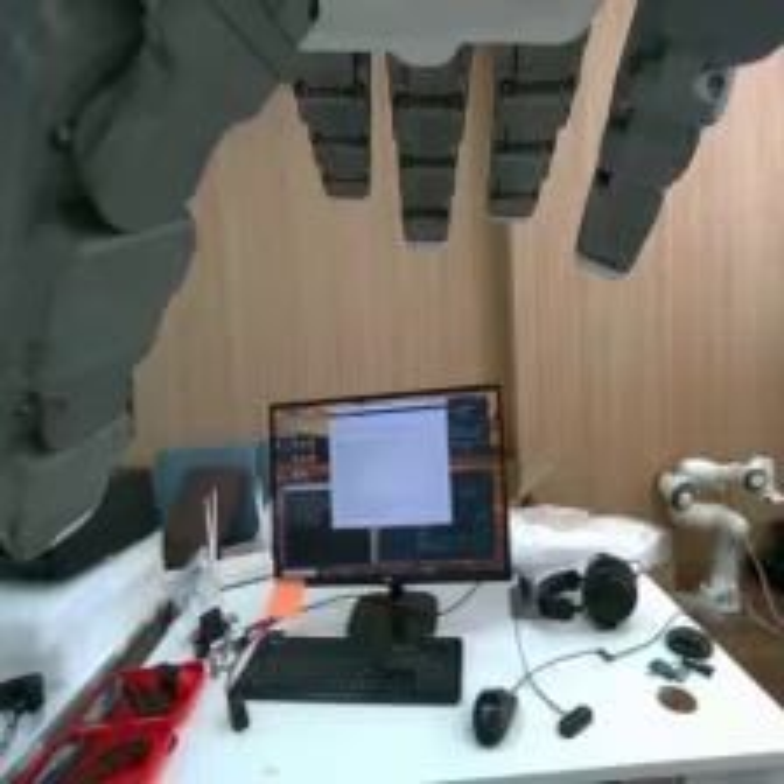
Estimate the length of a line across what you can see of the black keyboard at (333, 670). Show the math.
Actual size ≈ 42.7 cm
Edge pixels: (246, 670), (460, 670)
Size in the image = 460 - 246 = 214 px
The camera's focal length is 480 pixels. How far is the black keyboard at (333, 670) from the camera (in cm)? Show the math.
Depth = focal length * actual size / size in the image = 480 * 42.7 / 214 = 95.8 cm
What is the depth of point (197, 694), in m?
0.903
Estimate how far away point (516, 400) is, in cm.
253.5
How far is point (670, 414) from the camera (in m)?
2.551
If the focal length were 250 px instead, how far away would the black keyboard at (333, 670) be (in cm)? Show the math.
Depth = focal length * actual size / size in the image = 250 * 42.7 / 214 = 49.9 cm
